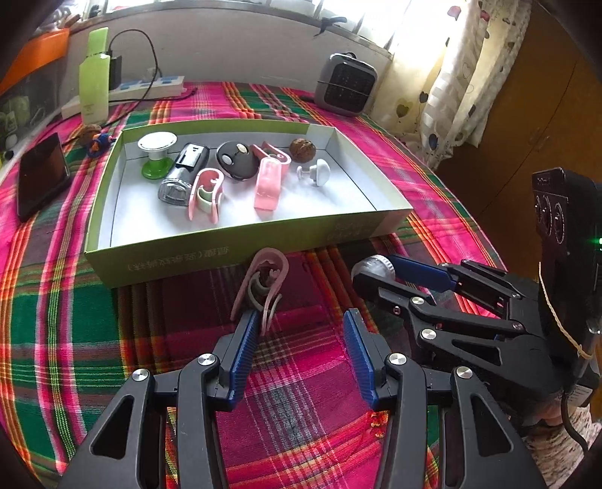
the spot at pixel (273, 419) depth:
97 mm
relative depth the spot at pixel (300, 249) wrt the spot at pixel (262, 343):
40 mm
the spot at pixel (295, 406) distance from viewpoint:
105 mm
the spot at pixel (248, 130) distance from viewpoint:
210 mm
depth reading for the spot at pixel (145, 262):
102 mm
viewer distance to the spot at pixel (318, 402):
109 mm
